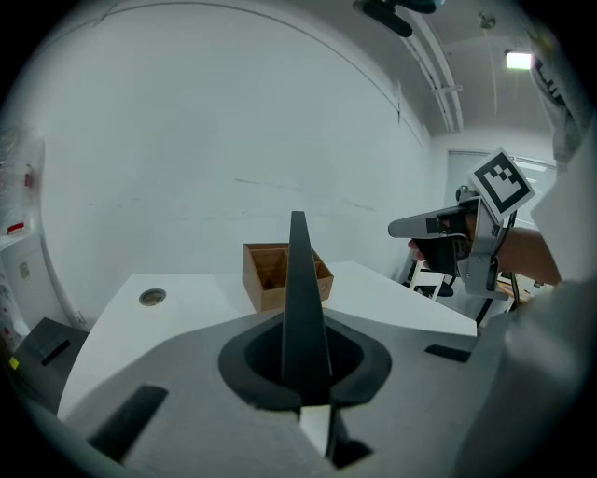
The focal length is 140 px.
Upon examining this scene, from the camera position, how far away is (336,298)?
0.384 m

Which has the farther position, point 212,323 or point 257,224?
point 257,224

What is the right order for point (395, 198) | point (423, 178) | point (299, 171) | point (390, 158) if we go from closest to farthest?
point (299, 171), point (390, 158), point (395, 198), point (423, 178)

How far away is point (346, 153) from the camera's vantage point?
77.0 cm

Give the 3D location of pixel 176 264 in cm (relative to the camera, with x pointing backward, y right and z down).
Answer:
(-47.7, -51.6, 11.1)

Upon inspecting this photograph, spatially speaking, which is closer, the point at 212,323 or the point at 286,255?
the point at 212,323

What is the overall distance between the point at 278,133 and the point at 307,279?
692mm

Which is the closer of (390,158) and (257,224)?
(257,224)

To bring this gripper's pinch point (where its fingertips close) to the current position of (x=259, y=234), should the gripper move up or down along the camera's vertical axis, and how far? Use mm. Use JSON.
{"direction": "up", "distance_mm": 70}

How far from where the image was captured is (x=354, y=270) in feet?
1.981

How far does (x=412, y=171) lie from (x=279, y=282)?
6.356 feet

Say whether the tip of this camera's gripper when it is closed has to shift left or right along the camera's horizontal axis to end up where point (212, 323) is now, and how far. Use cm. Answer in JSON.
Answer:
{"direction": "left", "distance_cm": 18.0}

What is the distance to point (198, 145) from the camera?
1.353ft

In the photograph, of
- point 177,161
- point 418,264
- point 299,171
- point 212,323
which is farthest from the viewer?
point 418,264

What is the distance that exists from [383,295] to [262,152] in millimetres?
732

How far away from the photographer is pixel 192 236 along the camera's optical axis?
19.30 inches

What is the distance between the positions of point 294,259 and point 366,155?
3.524ft

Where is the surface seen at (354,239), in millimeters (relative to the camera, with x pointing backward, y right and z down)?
(-1002, 411, 9)

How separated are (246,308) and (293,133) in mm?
734

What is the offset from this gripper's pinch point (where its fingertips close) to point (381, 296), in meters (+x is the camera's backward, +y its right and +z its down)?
(-0.300, 0.263, 0.140)

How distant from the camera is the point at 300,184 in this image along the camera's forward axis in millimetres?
675

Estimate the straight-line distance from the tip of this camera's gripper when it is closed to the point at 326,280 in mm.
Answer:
238

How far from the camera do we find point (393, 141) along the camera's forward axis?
1001 millimetres

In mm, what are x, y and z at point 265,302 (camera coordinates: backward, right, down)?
(-251, -65, 124)

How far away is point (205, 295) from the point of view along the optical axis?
29.6 cm

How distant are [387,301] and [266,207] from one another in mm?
597

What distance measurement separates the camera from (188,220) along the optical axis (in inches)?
18.52
